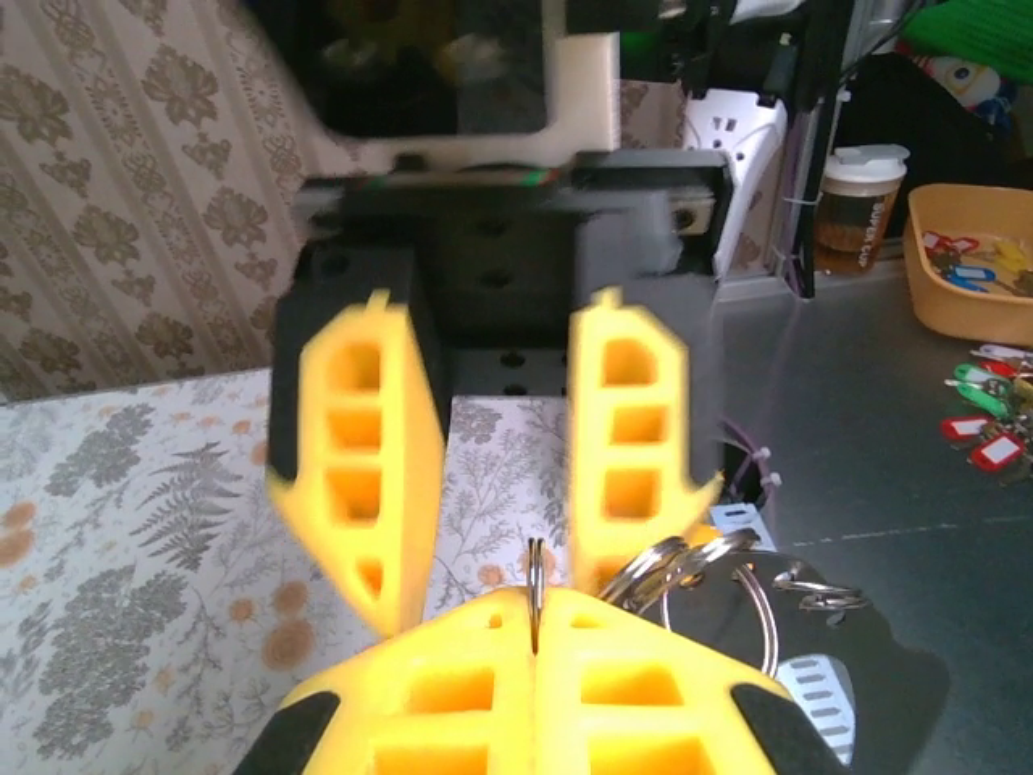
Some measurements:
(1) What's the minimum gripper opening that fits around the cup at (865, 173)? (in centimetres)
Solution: 8.0 cm or so.
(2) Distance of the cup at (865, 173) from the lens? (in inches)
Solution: Close to 27.0 in.
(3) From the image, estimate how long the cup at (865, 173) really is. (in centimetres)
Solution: I make the cup at (865, 173) about 14.3 cm.
